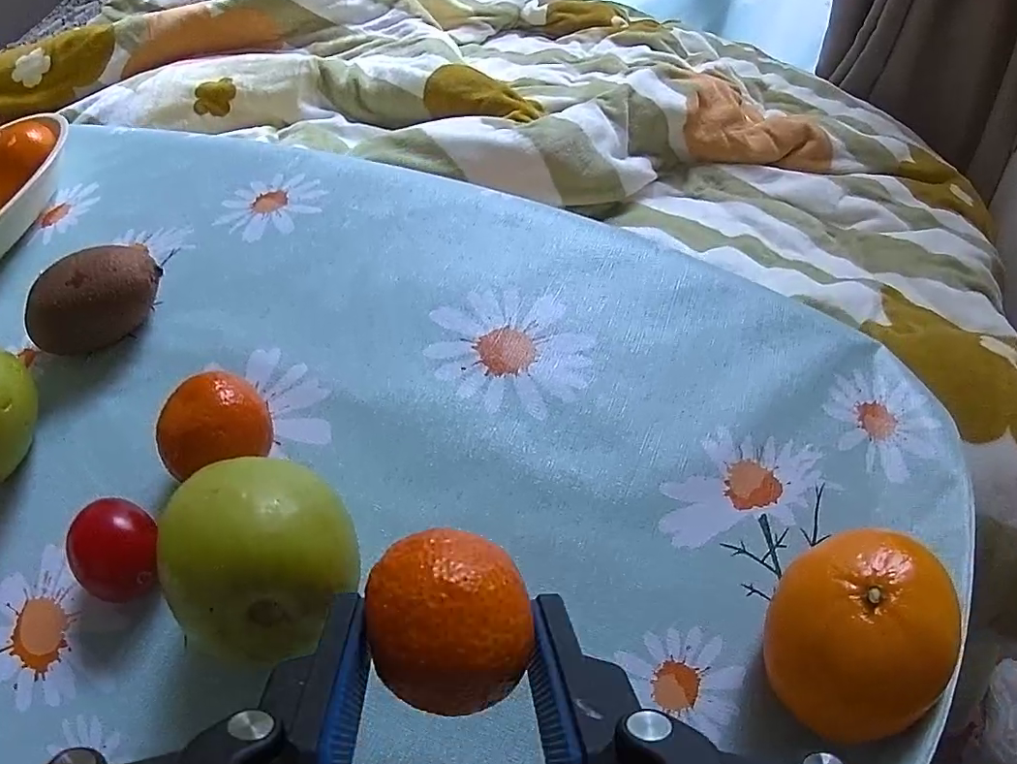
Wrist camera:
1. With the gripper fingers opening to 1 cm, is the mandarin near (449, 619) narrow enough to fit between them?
No.
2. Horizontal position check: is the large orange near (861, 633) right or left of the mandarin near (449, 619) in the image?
Right.
